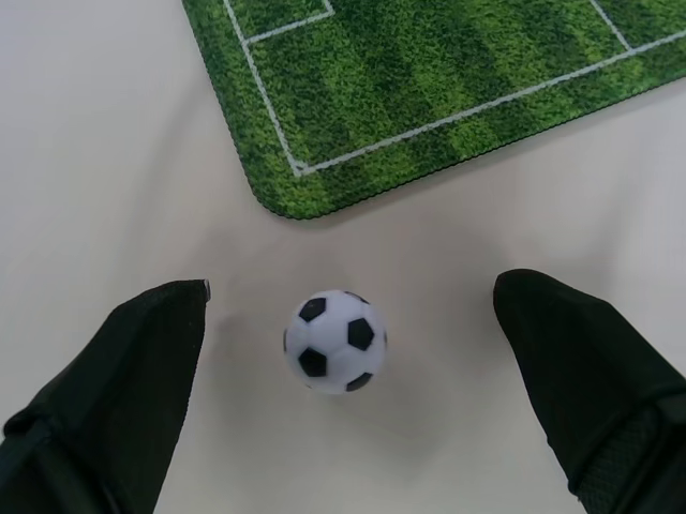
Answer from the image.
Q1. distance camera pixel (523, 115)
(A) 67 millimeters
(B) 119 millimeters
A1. (B) 119 millimeters

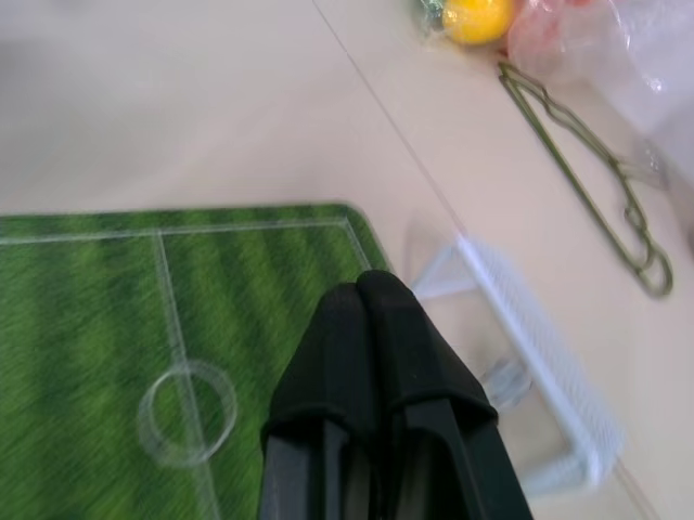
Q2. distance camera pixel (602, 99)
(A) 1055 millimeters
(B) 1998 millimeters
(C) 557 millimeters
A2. (C) 557 millimeters

